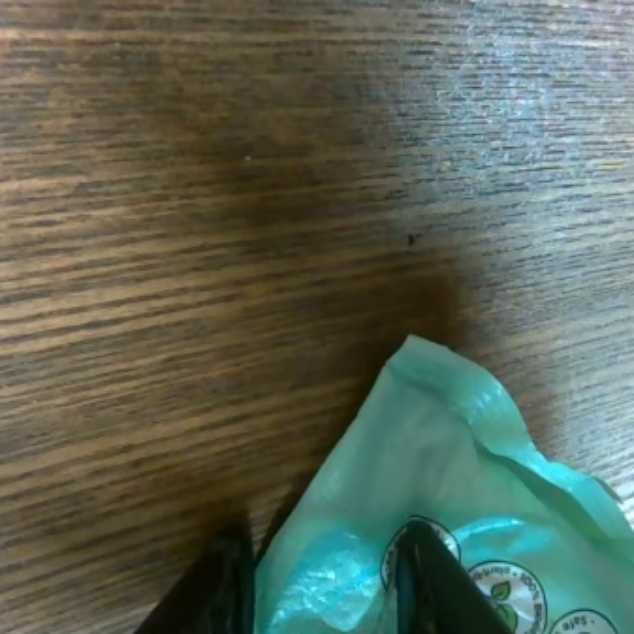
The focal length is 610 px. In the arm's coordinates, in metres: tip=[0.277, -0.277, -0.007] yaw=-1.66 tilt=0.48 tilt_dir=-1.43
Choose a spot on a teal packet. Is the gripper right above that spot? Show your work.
Teal packet: pixel (435, 461)
Spot straight below the gripper: (320, 556)
Offset right in the picture ≈ 0.021 m
Offset up in the picture ≈ 0.012 m
Picture right, in the arm's axes = (cos(yaw), sin(yaw)) = (cos(-1.66), sin(-1.66)) = (-0.089, -0.996)
Picture up, in the arm's axes = (-sin(yaw), cos(yaw)) = (0.996, -0.089)
Move = offset right × picture right + offset up × picture up = 0.021 × (-0.089, -0.996) + 0.012 × (0.996, -0.089) = (0.010, -0.022) m
Goal = tip + move = (0.277, -0.277) + (0.010, -0.022) = (0.287, -0.299) m
Length of the move = √(0.010² + (-0.022)²) = 0.024 m
Lined up (within 0.02 m)? 0.024 ≥ 0.02, so no
